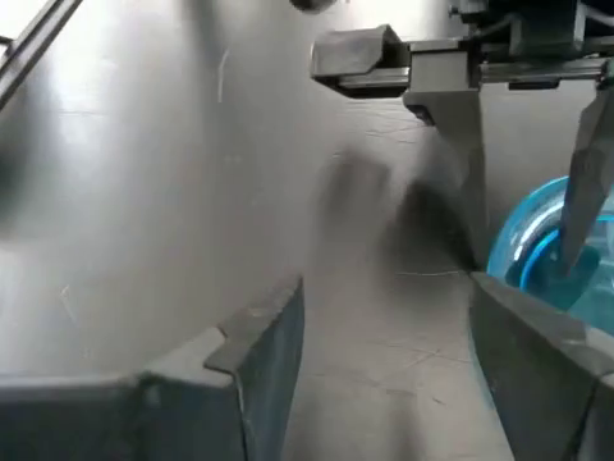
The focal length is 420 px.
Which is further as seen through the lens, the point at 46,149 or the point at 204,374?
the point at 46,149

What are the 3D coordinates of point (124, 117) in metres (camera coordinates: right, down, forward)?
(-0.103, -0.065, 0.246)

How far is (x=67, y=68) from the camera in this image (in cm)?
27.4

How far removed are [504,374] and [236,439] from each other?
55 millimetres

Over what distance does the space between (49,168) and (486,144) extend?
0.233m

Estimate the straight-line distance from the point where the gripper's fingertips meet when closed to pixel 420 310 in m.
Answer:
0.070

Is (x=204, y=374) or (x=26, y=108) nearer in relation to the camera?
(x=204, y=374)

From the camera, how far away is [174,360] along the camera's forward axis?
6.5cm

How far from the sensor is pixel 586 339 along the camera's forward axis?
0.065 m

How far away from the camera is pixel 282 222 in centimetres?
20.0

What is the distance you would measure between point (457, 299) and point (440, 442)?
57 millimetres

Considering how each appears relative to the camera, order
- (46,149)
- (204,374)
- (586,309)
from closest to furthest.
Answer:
(204,374) < (586,309) < (46,149)

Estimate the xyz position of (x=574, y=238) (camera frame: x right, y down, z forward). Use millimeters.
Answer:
(109, 3, 158)

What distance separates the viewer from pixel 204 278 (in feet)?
0.610

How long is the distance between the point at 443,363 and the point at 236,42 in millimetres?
239

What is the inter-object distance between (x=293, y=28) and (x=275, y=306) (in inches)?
10.12

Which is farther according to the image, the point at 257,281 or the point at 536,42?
the point at 257,281

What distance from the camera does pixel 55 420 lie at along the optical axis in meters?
0.036

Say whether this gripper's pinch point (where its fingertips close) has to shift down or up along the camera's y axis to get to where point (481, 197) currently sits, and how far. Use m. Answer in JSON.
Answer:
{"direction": "up", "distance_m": 0.033}

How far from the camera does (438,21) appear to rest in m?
0.288

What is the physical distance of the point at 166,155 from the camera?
0.228 metres

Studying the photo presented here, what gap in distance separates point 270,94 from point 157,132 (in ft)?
0.223

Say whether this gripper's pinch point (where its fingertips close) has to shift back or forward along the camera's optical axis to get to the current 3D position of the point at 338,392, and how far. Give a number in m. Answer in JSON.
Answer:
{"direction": "forward", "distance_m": 0.048}

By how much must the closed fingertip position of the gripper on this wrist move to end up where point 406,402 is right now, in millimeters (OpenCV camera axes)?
(16, 46, 44)

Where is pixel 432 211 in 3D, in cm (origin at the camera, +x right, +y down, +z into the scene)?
(6.2, -0.9, 19.8)

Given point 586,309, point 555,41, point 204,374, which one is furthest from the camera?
point 586,309

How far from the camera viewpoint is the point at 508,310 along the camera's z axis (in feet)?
0.257
